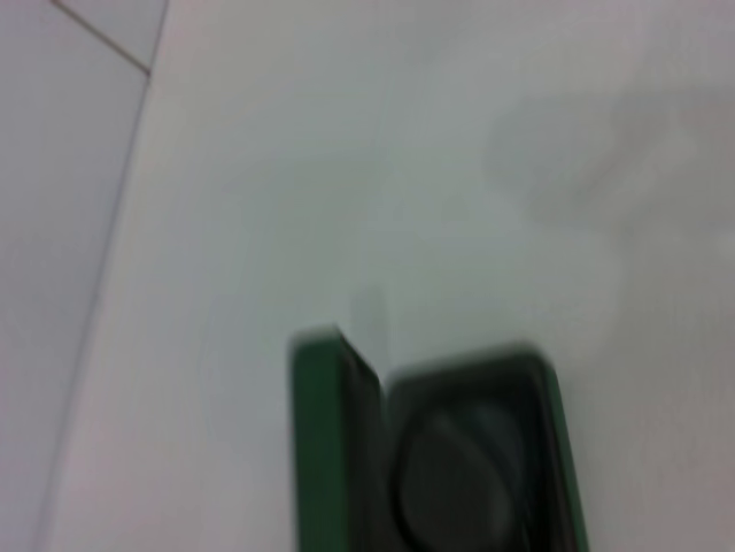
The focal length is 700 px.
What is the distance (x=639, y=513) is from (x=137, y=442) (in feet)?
0.763

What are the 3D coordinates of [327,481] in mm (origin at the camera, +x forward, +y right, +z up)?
(202, -9, -58)

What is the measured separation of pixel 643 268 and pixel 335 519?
5.47 inches

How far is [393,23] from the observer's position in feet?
1.134

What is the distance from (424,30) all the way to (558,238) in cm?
13.0

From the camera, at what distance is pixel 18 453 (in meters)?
0.350

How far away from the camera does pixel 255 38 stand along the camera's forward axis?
1.292 ft

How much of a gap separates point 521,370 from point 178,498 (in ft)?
0.569

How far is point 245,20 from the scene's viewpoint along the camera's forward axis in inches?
15.85

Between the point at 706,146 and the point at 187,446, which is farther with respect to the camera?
the point at 187,446

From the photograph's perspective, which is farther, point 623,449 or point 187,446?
point 187,446

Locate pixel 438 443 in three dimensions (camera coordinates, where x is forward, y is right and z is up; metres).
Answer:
(0.252, 0.028, -0.059)

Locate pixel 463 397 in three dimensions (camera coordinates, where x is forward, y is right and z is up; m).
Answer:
(0.255, 0.038, -0.043)

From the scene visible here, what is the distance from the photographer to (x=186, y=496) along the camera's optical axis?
32.1cm

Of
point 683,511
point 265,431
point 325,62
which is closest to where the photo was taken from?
point 683,511

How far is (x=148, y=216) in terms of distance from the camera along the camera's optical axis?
0.393 meters

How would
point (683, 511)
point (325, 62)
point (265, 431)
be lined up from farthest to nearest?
point (325, 62)
point (265, 431)
point (683, 511)

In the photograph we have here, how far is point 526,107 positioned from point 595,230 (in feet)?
0.212

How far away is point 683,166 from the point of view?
0.253 m

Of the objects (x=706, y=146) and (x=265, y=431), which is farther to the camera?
(x=265, y=431)

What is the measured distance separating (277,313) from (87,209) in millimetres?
134

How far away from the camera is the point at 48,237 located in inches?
14.30

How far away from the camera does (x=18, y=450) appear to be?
35.0cm
